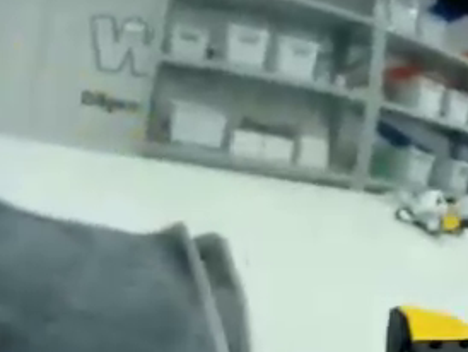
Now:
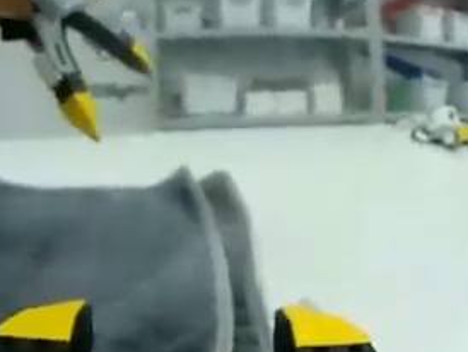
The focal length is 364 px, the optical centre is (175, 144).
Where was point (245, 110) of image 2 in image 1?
[229, 148]
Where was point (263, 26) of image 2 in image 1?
[266, 69]
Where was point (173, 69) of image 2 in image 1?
[166, 92]
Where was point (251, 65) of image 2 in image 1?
[244, 104]
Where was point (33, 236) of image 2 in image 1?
[19, 274]
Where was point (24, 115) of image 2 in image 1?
[11, 107]
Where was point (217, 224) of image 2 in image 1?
[217, 304]
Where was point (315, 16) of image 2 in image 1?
[318, 69]
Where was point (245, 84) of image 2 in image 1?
[234, 121]
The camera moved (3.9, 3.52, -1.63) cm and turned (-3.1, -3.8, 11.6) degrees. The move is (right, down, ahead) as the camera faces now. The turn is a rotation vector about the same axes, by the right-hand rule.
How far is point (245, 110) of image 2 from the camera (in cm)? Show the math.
Same point in image 1: (229, 148)
Lens distortion: small
Corrected for the turn = (229, 148) rotated by (3.1, 3.8, -11.6) degrees = (252, 115)
Shift in x = 252 - 245 = 7 px, too small to triangulate
Estimated depth ≈ 250.1 cm
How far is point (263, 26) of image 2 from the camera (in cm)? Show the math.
Same point in image 1: (266, 69)
Lens distortion: too large to triangulate
Estimated depth ≈ 213.5 cm
